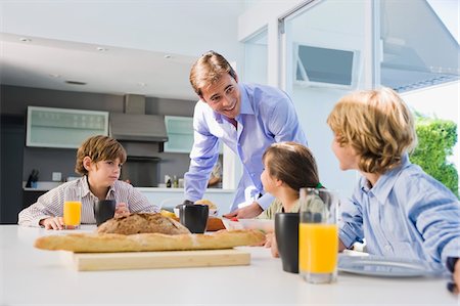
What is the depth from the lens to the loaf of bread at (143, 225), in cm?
108.9
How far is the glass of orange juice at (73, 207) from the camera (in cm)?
191.5
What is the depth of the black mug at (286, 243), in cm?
89.7
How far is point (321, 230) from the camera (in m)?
0.80
